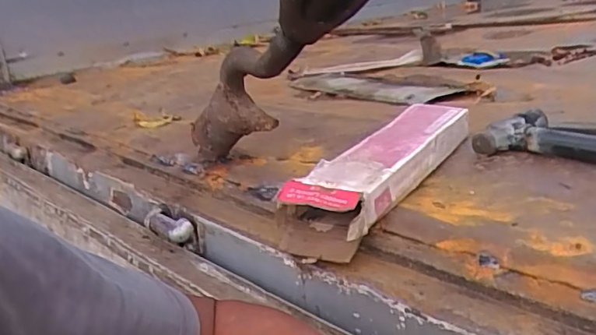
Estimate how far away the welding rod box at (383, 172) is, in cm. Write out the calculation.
Opposite edges: (278, 208), (445, 105)
Physical span: about 21.3 cm
Span in pixels = sqrt((445 - 278)^2 + (208 - 105)^2) = 196 px
Focal length: about 520 px
Distance from the camera = focal length * physical span / span in pixels = 520 * 21.3 / 196 = 56.5 cm
